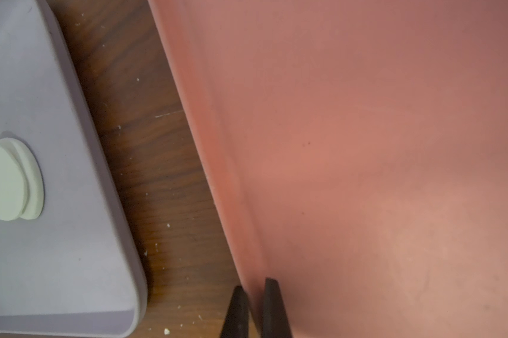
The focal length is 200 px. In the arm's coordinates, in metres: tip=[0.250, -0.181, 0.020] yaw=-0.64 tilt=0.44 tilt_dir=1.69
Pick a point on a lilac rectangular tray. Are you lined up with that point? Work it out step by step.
Lilac rectangular tray: pixel (51, 259)
Going straight down, the gripper lands at: (248, 269)
Gap right in the picture: about -0.173 m
Gap up in the picture: about -0.031 m, ignoring height (the point only appears above the landing spot because of the viewpoint)
Picture right, in the arm's axes = (cos(yaw), sin(yaw)) = (cos(-0.64), sin(-0.64)) = (0.802, -0.597)
Picture up, in the arm's axes = (-sin(yaw), cos(yaw)) = (0.597, 0.802)
Move = gap right * picture right + gap up * picture up = -0.173 * (0.802, -0.597) + (-0.031) * (0.597, 0.802) = (-0.157, 0.078) m
Goal = tip + move = (0.250, -0.181) + (-0.157, 0.078) = (0.093, -0.103) m
Distance to move = sqrt((-0.157)^2 + 0.078^2) = 0.175 m
Lined up (within 0.02 m)? 0.175 >= 0.02, so no
